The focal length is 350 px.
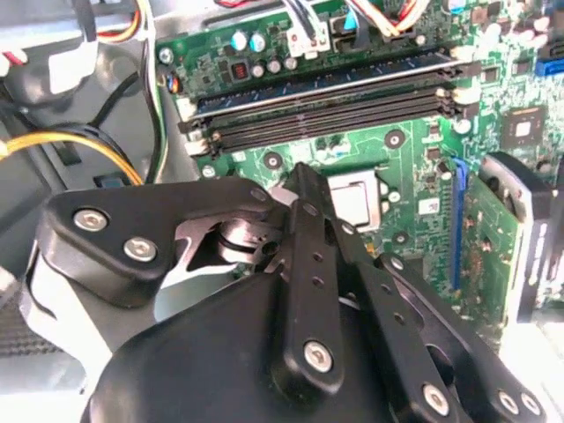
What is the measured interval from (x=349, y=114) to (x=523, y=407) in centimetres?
15.6

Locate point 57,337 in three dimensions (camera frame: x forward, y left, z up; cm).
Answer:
(8.0, 5.2, -3.0)

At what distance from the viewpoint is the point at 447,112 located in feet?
0.61

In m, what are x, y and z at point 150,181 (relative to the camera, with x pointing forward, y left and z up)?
(0.221, 0.083, 0.017)

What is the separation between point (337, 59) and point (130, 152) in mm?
149

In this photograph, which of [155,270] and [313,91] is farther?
[313,91]

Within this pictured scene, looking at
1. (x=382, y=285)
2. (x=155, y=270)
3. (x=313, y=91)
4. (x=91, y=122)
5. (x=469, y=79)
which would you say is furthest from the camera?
(x=91, y=122)

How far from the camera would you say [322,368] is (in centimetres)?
6.3

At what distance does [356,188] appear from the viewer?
0.727 feet

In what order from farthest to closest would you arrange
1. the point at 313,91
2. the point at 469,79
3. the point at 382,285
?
the point at 469,79, the point at 313,91, the point at 382,285

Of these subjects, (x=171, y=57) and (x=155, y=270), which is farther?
(x=171, y=57)

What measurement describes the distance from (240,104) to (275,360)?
13.7 centimetres

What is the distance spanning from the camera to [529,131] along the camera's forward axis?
0.652ft

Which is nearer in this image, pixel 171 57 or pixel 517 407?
pixel 517 407

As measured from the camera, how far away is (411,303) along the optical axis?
111 millimetres

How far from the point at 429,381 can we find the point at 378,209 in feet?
0.54

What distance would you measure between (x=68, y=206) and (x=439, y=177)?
20.7 cm

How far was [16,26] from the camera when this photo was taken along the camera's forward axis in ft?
0.33

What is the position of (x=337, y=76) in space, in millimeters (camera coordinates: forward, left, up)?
(177, -29, 67)

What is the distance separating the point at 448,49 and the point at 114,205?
17.3 cm

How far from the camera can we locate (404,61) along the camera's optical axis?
0.569 ft

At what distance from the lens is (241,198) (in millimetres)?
111

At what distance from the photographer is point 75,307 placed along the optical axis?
0.230ft
